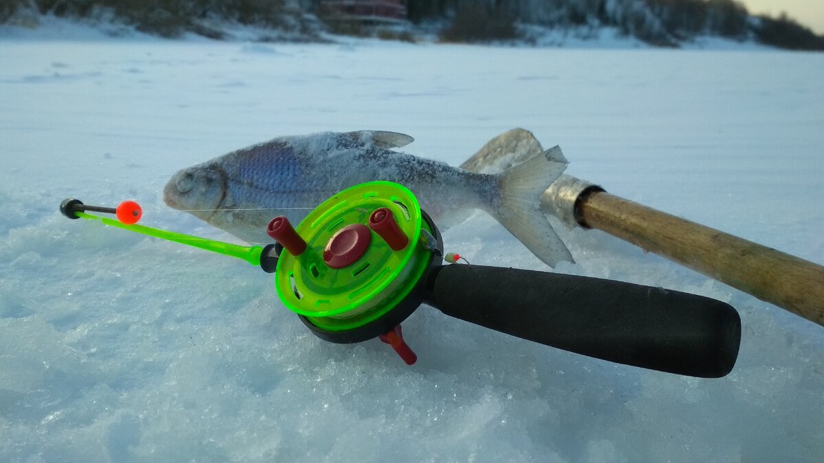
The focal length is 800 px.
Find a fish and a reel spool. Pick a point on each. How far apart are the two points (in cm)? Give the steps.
Fish: at (354, 163), depth: about 40.5 cm
Reel spool: at (356, 262), depth: about 29.9 cm
Offset across the image: about 4.7 cm
Depth offset = 40.5 - 29.9 = 10.6 cm
Total distance = sqrt(offset across the image^2 + depth offset^2) = sqrt(4.7^2 + 10.6^2) = 11.6 cm
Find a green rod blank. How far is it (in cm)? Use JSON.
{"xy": [187, 240], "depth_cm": 36.7}
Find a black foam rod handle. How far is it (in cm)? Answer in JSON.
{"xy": [594, 315], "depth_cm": 26.3}
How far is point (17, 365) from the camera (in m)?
0.305
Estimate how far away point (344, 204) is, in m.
0.340
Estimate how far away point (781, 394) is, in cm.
30.3
